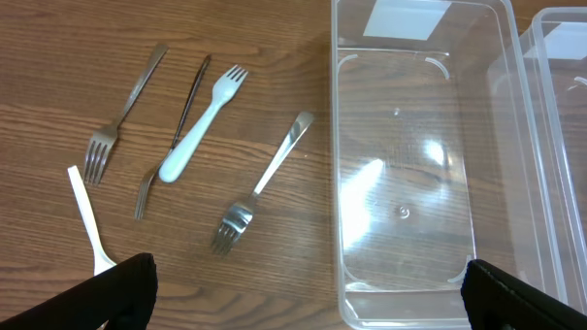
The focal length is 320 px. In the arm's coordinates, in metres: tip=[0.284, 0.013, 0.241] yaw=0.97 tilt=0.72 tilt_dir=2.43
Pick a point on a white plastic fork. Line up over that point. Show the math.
White plastic fork: at (199, 123)
Going straight down, the gripper lands at: (288, 249)
Gap right in the picture ≈ -0.105 m
Gap up in the picture ≈ 0.137 m
Picture right, in the arm's axes = (cos(yaw), sin(yaw)) = (cos(0.97), sin(0.97)) = (0.565, 0.825)
Picture up, in the arm's axes = (-sin(yaw), cos(yaw)) = (-0.825, 0.565)
Move = gap right × picture right + gap up × picture up = -0.105 × (0.565, 0.825) + 0.137 × (-0.825, 0.565) = (-0.172, -0.009) m
New position = tip + move = (0.284, 0.013) + (-0.172, -0.009) = (0.112, 0.004) m
Distance to move = √((-0.172)² + (-0.009)²) = 0.172 m
Lined up to begin with (within 0.02 m)? 0.172 ≥ 0.02, so no
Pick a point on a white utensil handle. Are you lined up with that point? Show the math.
White utensil handle: at (85, 215)
Going straight down, the gripper lands at: (288, 249)
Gap right in the picture ≈ -0.211 m
Gap up in the picture ≈ 0.031 m
Picture right, in the arm's axes = (cos(yaw), sin(yaw)) = (cos(0.97), sin(0.97)) = (0.565, 0.825)
Picture up, in the arm's axes = (-sin(yaw), cos(yaw)) = (-0.825, 0.565)
Move = gap right × picture right + gap up × picture up = -0.211 × (0.565, 0.825) + 0.031 × (-0.825, 0.565) = (-0.145, -0.157) m
New position = tip + move = (0.284, 0.013) + (-0.145, -0.157) = (0.139, -0.144) m
Distance to move = √((-0.145)² + (-0.157)²) = 0.214 m
Lined up (within 0.02 m)? 0.214 ≥ 0.02, so no
